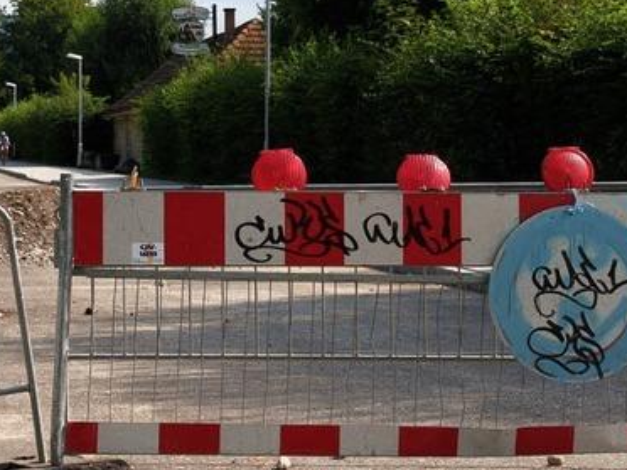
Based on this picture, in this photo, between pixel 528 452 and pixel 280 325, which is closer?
pixel 528 452

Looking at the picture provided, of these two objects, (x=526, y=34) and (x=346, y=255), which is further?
(x=526, y=34)

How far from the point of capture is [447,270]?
22.9 feet

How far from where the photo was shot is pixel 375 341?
453 inches

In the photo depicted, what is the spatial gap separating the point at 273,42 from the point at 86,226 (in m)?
47.0

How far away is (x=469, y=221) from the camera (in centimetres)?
674

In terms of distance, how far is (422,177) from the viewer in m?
6.92

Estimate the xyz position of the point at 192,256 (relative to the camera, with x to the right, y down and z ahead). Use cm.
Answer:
(-55, 10, 667)

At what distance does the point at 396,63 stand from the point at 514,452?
19.6 m

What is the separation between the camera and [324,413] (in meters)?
8.19

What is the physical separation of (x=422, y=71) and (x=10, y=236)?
1761 cm

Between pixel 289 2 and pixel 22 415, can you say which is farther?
pixel 289 2

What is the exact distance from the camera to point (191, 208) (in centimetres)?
671

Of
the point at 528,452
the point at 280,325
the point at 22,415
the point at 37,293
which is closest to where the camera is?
the point at 528,452

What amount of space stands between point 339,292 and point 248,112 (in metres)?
25.1

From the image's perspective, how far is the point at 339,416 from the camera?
810 cm

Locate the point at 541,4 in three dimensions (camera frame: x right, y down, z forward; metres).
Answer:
(3.51, -3.55, 22.50)

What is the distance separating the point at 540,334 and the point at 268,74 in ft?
92.4

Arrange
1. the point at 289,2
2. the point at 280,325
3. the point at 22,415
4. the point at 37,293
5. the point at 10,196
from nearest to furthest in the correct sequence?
the point at 22,415 → the point at 280,325 → the point at 37,293 → the point at 10,196 → the point at 289,2

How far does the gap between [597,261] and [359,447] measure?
1398 mm

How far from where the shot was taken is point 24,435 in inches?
305

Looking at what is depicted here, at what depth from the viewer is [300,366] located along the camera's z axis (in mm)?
9903

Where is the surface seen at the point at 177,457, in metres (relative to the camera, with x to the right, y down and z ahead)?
(-0.66, 1.09, 7.10)
